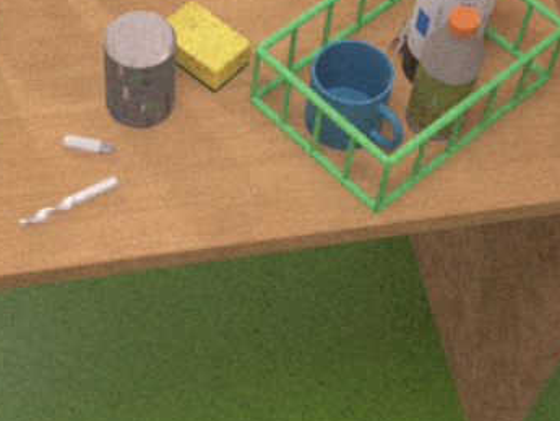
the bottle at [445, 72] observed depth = 1.31 metres
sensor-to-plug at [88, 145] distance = 1.35 metres
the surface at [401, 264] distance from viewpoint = 2.20 metres
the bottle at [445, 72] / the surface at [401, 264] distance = 0.92 metres
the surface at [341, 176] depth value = 1.36 metres
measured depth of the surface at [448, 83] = 1.32 metres
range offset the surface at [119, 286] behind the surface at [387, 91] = 0.80 metres
